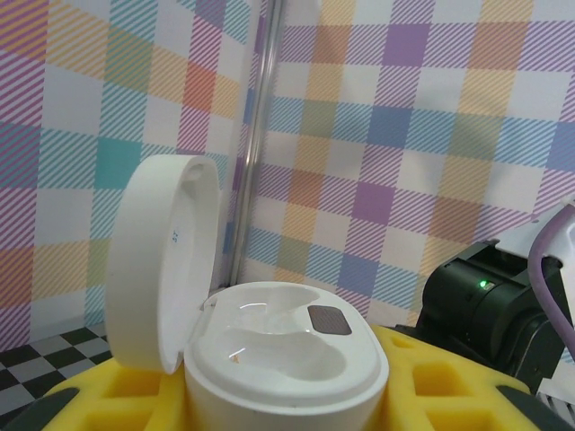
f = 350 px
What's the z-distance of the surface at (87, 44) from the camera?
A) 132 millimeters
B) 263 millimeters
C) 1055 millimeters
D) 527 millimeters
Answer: D)
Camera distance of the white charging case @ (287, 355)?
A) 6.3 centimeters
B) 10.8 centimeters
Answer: A)
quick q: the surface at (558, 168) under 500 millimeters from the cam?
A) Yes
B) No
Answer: B)
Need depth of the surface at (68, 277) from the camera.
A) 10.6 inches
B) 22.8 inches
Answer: B)
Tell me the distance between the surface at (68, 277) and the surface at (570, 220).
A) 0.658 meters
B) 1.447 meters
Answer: A)
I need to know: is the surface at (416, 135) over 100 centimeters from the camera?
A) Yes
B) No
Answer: B)
